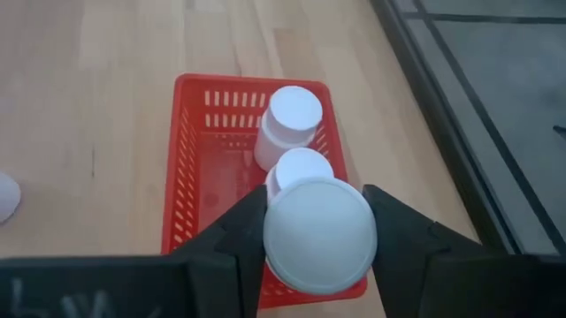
Q: Looking at the picture, what's the actual width of the white cap seen at (319,224)?
A: Approximately 3.4 cm.
Q: Where along the depth axis is the white cap seen at (319,224), counting from the camera?
A: About 8.7 cm.
Q: How much distance lies between the white cap seen at (319,224) and the basket seen at (215,173), point to point?
A: roughly 15.9 cm
